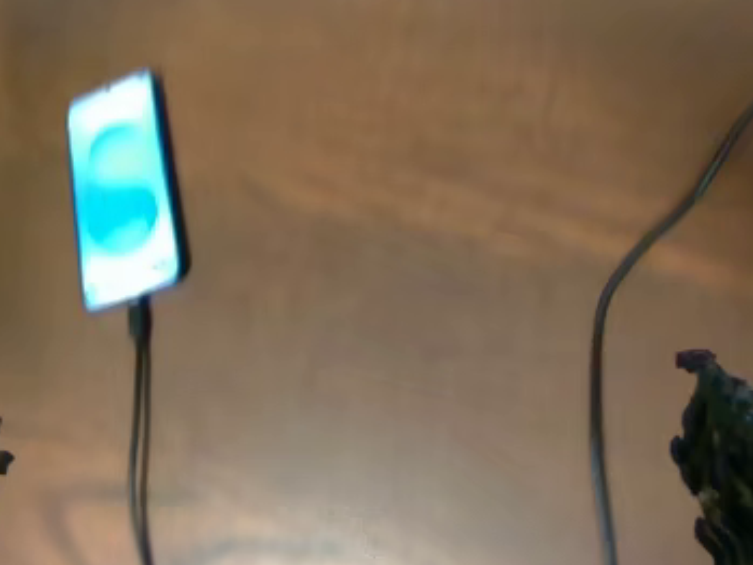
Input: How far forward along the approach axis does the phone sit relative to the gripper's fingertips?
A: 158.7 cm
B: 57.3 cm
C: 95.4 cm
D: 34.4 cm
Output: D
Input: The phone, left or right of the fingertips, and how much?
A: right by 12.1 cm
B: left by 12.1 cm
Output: B
